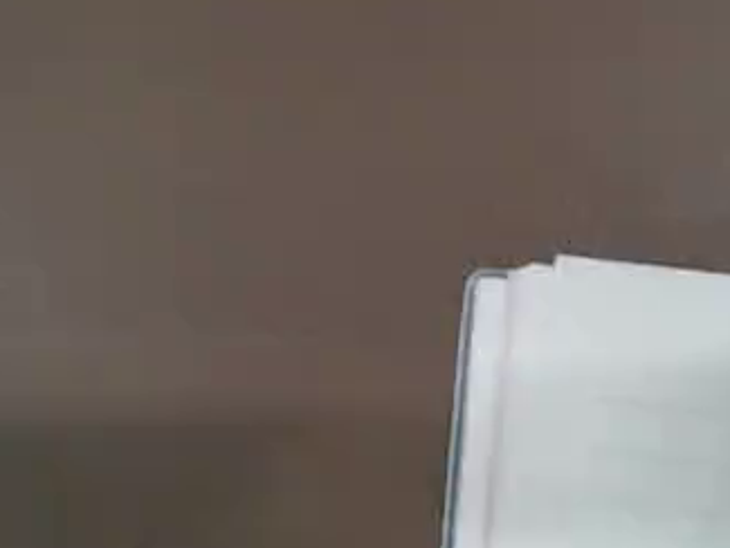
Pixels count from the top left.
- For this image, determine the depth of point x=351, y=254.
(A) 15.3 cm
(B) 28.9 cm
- A
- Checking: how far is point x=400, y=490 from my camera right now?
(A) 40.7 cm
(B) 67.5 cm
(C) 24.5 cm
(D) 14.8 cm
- D
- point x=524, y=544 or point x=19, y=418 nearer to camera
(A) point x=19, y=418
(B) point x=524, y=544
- B
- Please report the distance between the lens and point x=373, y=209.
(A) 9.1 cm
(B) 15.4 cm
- B
